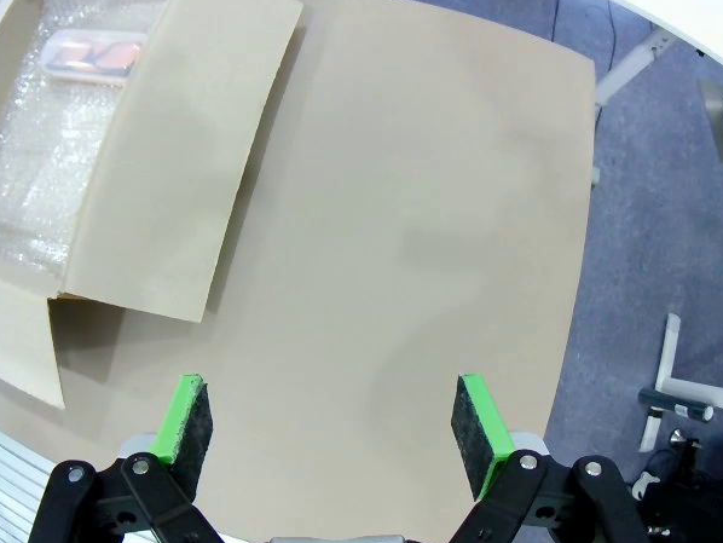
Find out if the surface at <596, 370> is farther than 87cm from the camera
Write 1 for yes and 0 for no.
1

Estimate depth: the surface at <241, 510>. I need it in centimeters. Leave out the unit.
37.7

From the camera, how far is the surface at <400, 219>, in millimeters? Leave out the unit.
403

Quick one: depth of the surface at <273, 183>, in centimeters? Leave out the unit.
40.4

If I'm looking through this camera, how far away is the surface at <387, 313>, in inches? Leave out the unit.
15.6

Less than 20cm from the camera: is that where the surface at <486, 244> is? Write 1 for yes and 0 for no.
0

